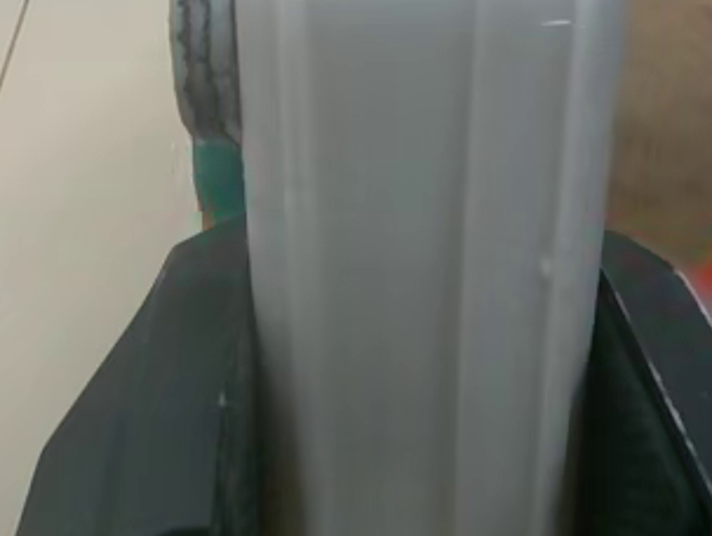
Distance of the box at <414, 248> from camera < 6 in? Yes.
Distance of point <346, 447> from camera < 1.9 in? No.
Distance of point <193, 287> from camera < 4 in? Yes.
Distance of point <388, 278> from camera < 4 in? Yes.
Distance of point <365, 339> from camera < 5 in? Yes.
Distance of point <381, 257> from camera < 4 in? Yes.
